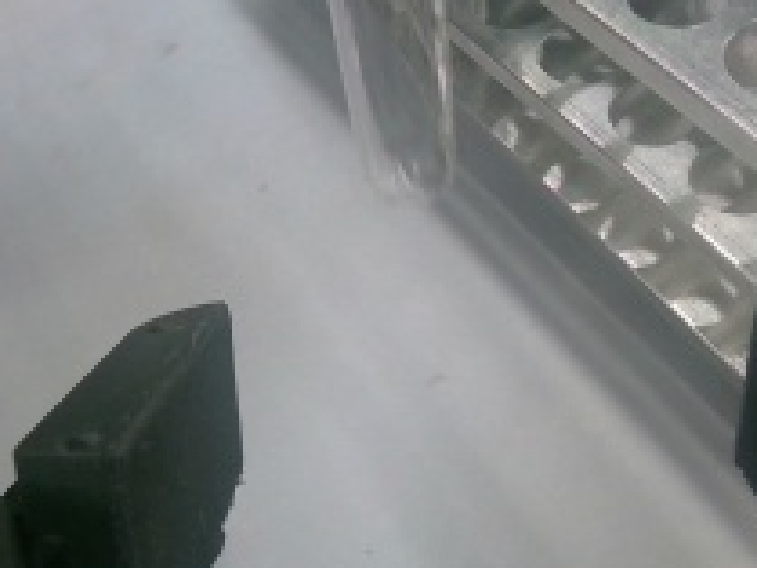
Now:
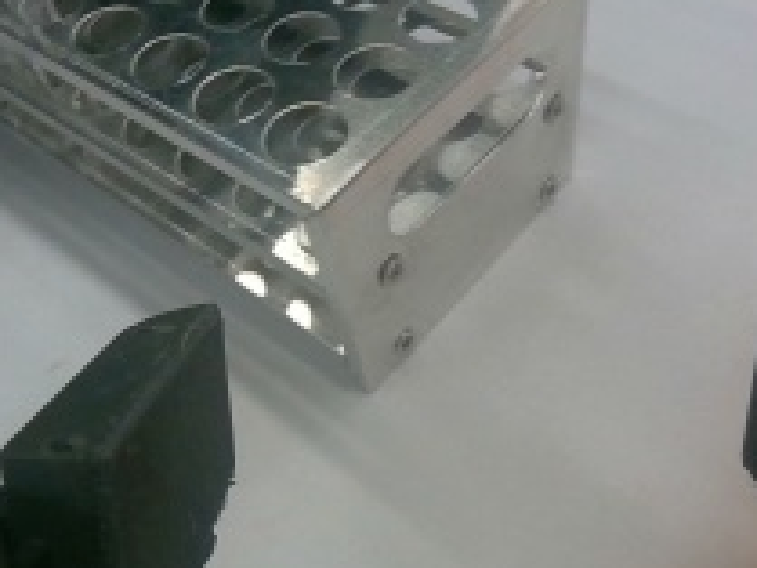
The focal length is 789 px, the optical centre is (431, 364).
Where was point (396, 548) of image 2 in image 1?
out of view
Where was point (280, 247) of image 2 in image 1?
out of view
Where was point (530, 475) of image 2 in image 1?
out of view
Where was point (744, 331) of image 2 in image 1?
out of view
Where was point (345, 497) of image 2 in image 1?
out of view
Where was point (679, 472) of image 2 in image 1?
out of view
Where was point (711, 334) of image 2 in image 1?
out of view
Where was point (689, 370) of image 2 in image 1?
out of view
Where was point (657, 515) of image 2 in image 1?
out of view
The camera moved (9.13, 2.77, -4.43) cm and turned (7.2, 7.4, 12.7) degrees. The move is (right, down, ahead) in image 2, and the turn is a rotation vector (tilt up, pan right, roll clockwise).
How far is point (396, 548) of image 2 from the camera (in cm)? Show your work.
Same point in image 1: out of view, so can't triangulate
Depth by eye ≈ 19.2 cm
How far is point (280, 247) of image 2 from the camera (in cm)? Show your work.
Same point in image 1: out of view, so can't triangulate
Depth by eye ≈ 19.2 cm
